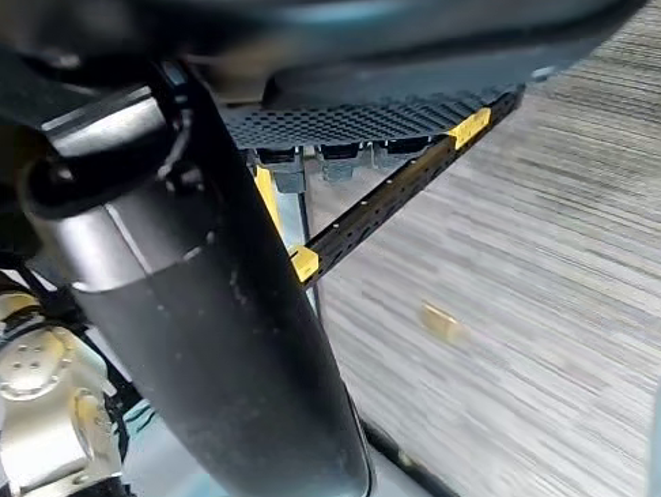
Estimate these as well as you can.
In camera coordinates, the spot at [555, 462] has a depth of 1.21 m.
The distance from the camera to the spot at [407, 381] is 1.58 m.
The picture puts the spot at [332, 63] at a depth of 0.06 m.
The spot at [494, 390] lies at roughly 1.24 m from the camera.
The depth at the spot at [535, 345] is 1.04 m.
